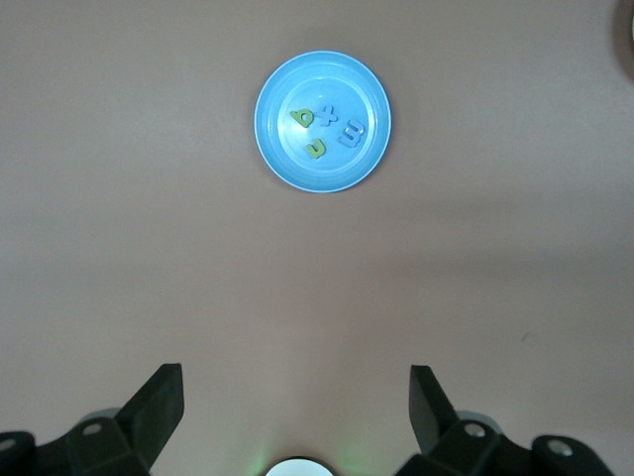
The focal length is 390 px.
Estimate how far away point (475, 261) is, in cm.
61.2
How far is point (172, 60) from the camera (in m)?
0.569
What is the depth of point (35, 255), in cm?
64.4
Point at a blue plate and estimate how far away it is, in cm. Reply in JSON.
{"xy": [322, 108], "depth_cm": 57.1}
